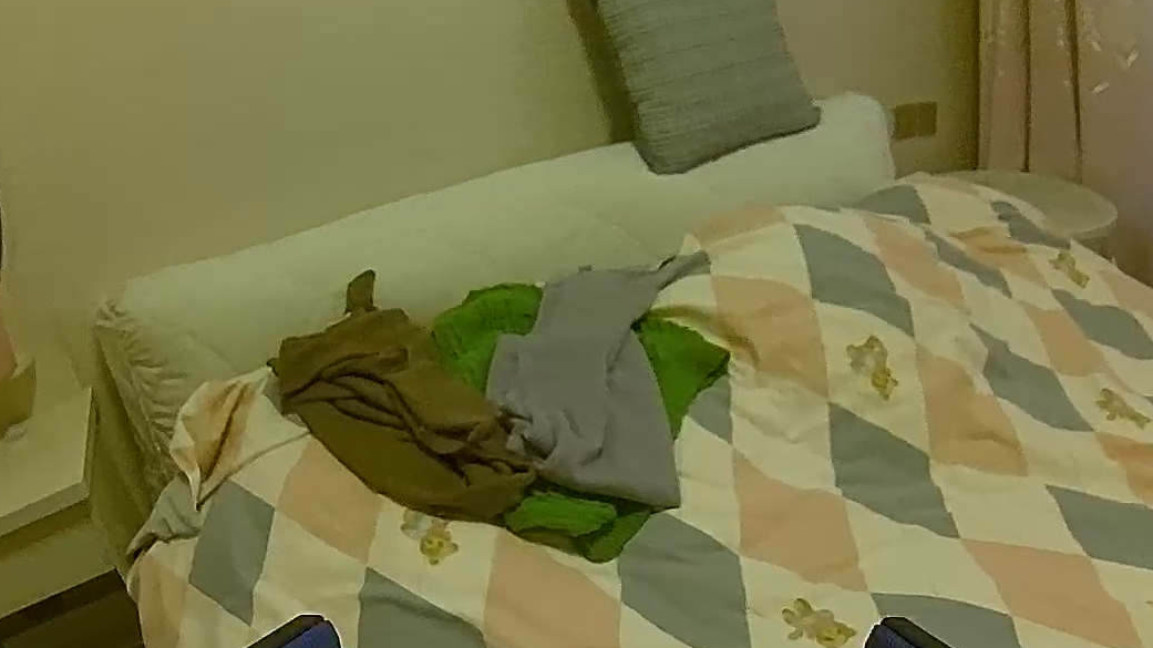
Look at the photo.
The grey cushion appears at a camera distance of 128.9 cm.
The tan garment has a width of 14.3 cm.
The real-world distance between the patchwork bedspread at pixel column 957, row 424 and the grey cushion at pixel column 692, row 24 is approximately 83.0 cm.
